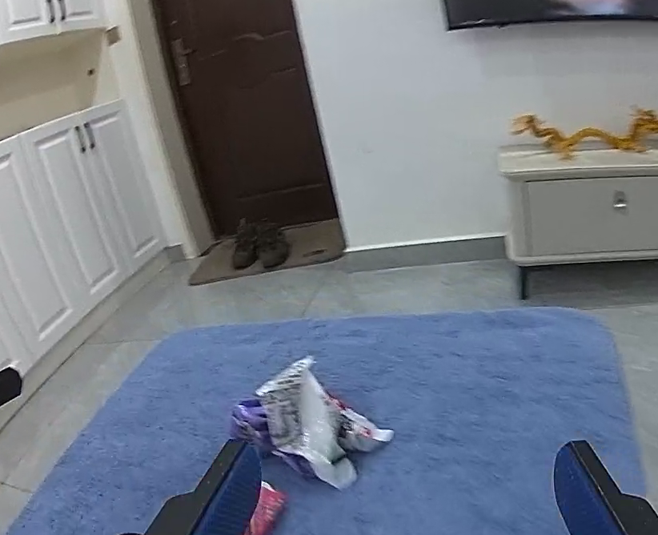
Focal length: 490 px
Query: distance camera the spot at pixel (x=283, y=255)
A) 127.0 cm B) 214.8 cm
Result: B
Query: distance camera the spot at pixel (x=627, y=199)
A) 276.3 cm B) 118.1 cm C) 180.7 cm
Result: B
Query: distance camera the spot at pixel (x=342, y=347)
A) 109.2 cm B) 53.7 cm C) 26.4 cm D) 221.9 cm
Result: B
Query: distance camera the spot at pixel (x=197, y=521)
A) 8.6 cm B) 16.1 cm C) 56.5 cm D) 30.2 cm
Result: A
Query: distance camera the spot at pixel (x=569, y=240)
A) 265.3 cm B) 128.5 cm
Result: B
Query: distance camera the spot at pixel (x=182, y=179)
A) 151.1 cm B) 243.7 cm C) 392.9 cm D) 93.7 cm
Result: B
